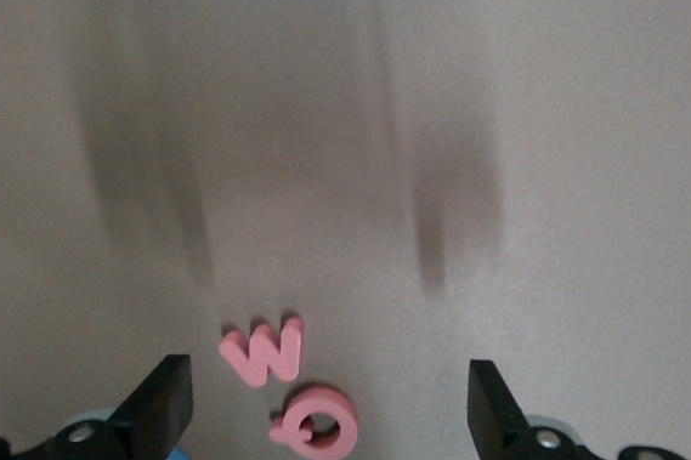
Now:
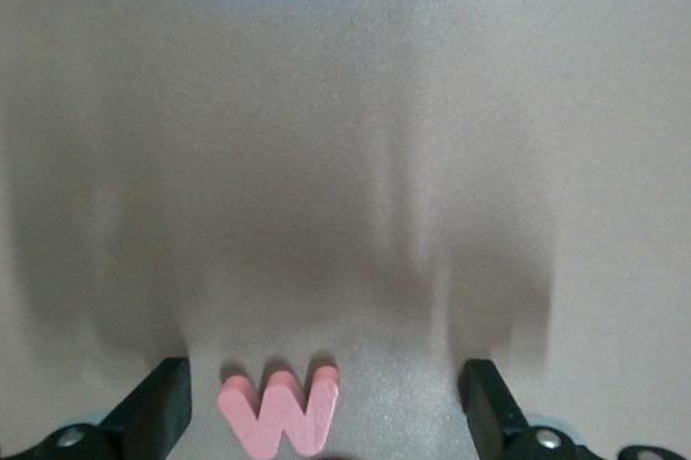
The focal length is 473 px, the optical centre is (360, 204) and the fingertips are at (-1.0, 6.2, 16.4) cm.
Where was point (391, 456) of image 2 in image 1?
[354, 371]
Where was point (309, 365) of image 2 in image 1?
[281, 319]
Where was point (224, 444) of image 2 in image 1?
[232, 379]
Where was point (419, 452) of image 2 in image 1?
[375, 362]
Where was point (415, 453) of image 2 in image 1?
[372, 363]
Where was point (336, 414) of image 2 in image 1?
[306, 347]
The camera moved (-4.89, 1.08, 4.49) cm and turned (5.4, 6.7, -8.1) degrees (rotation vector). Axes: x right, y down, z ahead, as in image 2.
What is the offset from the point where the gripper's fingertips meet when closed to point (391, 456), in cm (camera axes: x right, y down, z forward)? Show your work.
Same point in image 1: (354, 371)
Lens distortion: small
Corrected for the turn = (354, 371) rotated by (-5.4, -6.7, 8.1) degrees = (269, 419)
Shift in x = 269 - 391 = -122 px
Pixels from centre = 269 - 360 = -91 px
Depth = (focal length · move right - pixels from centre · move ahead) / shift = (473 · (-4.89) - (-91) · 4.49) / (-122) = (-2312.97 - (-408.59)) / (-122) = -1904.38 / (-122) = 15.6 cm
Right of the camera = (x - centre x) · depth / focal length = (391 - 360) · 15.6 / 473 = 1.0 cm
Down from the camera = (y - centre y) · depth / focal length = (456 - 204) · 15.6 / 473 = 8.3 cm
Offset = (right, down, depth) - fingertips = (1.0, 8.3, 15.6) - (-1.0, 6.2, 16.4) = (2.0, 2.1, -0.8) cm
Would closing now pinch that exact spot? no
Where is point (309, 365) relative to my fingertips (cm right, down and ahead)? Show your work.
Same point in image 1: (281, 319)
Lens distortion: small
Corrected for the turn = (281, 319) rotated by (-5.4, -6.7, 8.1) degrees = (200, 354)
Shift in x = 200 - 309 = -109 px
Pixels from centre = 200 - 360 = -160 px
Depth = (focal length · move right - pixels from centre · move ahead) / shift = (473 · (-4.89) - (-160) · 4.49) / (-109) = (-2312.97 - (-718.4)) / (-109) = -1594.57 / (-109) = 14.6 cm
Right of the camera = (x - centre x) · depth / focal length = (309 - 360) · 14.6 / 473 = -1.6 cm
Down from the camera = (y - centre y) · depth / focal length = (365 - 204) · 14.6 / 473 = 5.0 cm
Offset = (right, down, depth) - fingertips = (-1.6, 5.0, 14.6) - (-1.0, 6.2, 16.4) = (-0.6, -1.2, -1.8) cm
Would closing now pinch that exact spot? maybe
